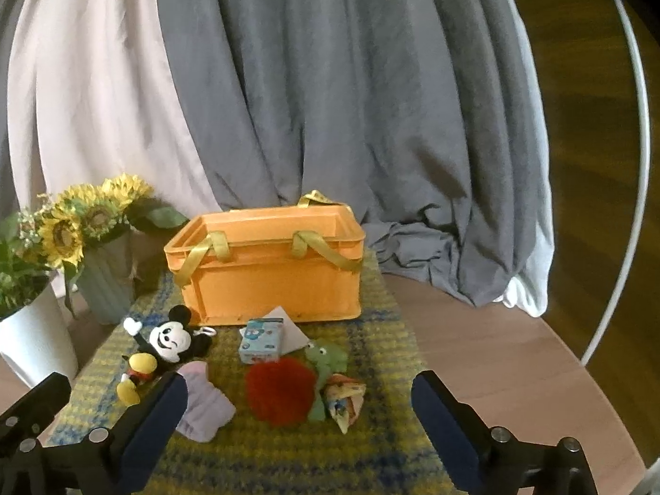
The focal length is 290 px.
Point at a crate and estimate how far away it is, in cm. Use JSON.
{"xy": [270, 266], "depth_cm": 41.4}
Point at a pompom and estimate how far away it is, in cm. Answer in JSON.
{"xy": [279, 388], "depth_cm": 28.0}
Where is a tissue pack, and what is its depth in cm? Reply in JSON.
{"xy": [262, 340], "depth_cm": 37.9}
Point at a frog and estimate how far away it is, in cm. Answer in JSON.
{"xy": [324, 357], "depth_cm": 34.3}
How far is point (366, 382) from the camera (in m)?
0.345
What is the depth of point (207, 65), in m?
0.383
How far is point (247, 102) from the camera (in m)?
0.447
